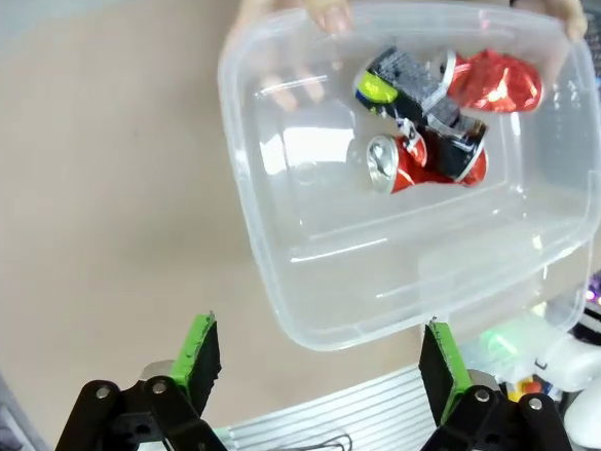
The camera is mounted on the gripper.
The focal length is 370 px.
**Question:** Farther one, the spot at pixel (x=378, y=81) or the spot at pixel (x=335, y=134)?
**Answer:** The spot at pixel (x=335, y=134).

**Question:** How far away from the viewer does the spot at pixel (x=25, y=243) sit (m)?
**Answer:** About 0.377 m.

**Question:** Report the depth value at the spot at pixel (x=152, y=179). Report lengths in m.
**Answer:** About 0.408 m.

